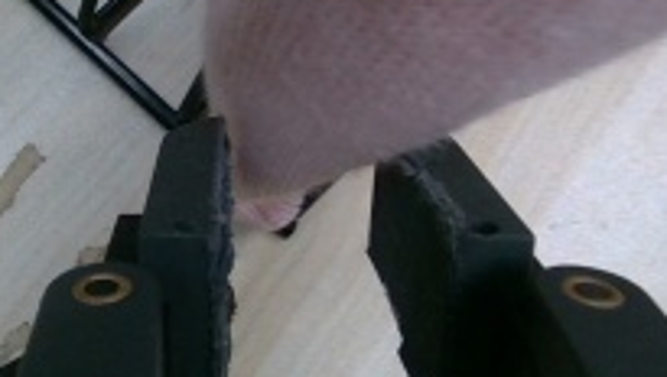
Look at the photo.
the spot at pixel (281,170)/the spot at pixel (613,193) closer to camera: The spot at pixel (281,170)
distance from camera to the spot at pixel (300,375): 15.7 cm
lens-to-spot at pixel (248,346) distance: 15.5 cm
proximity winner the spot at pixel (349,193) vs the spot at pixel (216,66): The spot at pixel (216,66)
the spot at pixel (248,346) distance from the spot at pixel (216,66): 9.1 cm
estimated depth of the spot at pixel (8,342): 14.5 cm
